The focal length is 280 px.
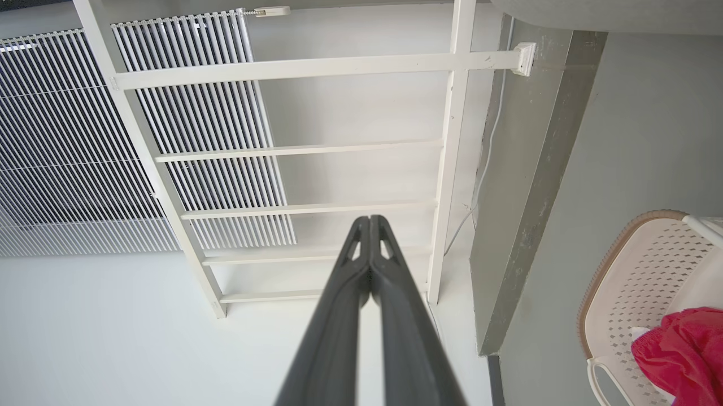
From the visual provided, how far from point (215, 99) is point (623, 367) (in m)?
1.011

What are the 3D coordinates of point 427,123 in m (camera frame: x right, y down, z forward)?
(0.245, -0.283, 1.001)

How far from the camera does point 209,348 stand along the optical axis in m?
1.060

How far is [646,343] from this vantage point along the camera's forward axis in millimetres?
377

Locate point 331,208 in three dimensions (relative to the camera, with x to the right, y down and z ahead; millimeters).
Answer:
(-87, 22, 861)

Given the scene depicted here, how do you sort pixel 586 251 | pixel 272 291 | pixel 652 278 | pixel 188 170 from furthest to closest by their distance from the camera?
pixel 272 291
pixel 188 170
pixel 586 251
pixel 652 278

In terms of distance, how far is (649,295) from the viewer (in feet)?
1.306

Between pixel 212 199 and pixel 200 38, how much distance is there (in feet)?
1.496

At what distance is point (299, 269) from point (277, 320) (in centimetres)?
20.8

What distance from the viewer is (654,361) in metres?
0.353

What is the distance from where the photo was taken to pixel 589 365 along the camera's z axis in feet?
1.377

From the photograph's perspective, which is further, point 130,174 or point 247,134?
point 130,174

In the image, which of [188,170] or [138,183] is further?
[138,183]

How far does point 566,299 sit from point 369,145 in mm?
640

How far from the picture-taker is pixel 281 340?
106.6 cm

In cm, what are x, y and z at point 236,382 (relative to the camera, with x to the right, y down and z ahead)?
(-46.4, 68.2, 103.0)

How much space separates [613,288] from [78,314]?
1.736 metres

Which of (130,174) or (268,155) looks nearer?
(268,155)

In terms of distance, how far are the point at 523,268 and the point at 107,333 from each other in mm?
1571

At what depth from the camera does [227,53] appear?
73.3cm

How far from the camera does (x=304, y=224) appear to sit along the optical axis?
117.3cm

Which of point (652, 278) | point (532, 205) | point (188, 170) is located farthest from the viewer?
point (188, 170)

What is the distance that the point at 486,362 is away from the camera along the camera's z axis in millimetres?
1060
